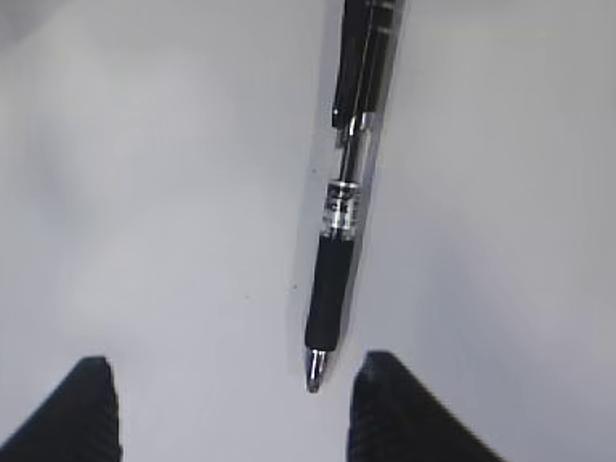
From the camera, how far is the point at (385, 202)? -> Its depth is about 0.266m.
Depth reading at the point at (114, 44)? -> It's 0.272m away.
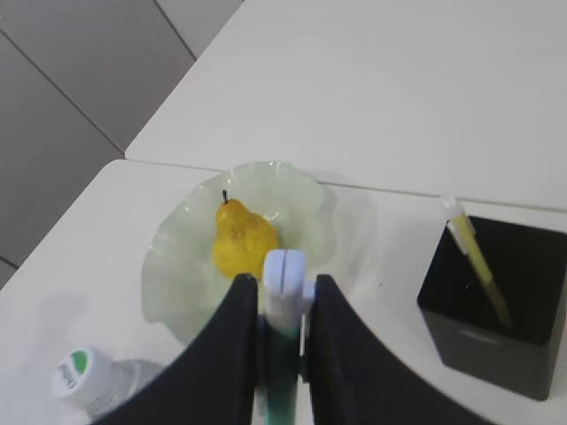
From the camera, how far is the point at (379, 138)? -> Its depth is about 0.543m.
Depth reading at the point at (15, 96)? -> It's 1.103m away.
